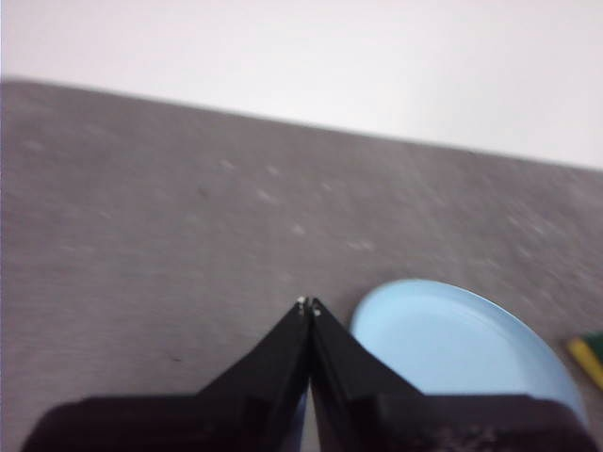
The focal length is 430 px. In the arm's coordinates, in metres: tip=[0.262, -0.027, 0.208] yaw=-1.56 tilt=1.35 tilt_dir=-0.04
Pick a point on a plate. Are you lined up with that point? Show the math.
Plate: at (452, 340)
Spot straight below the gripper: below the image
Error right in the image ~ 0.188 m
Error up in the image ~ 0.193 m
Image right, in the arm's axes = (cos(yaw), sin(yaw)) = (cos(-1.56), sin(-1.56)) = (0.011, -1.000)
Image up, in the arm's axes = (-sin(yaw), cos(yaw)) = (1.000, 0.011)
Move = error right * image right + error up * image up = 0.188 * (0.011, -1.000) + 0.193 * (1.000, 0.011) = (0.195, -0.186) m
Target = tip + move = (0.262, -0.027) + (0.195, -0.186) = (0.457, -0.213) m
Distance to move = sqrt(0.195**2 + (-0.186)**2) = 0.269 m
Lined up (within 0.02 m)? 0.269 >= 0.02, so no
